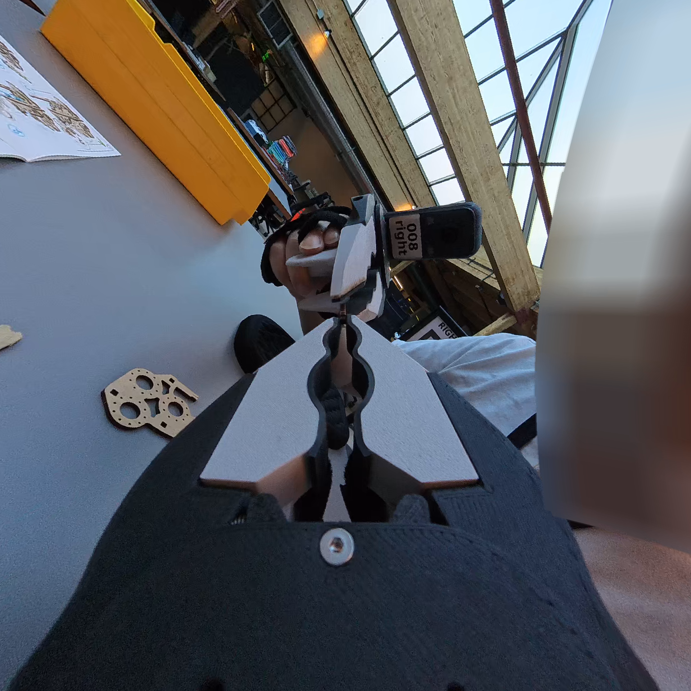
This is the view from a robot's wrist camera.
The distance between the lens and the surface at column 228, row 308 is 32cm.
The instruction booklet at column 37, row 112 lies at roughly 24cm from the camera.
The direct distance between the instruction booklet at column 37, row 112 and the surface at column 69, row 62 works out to 20cm.
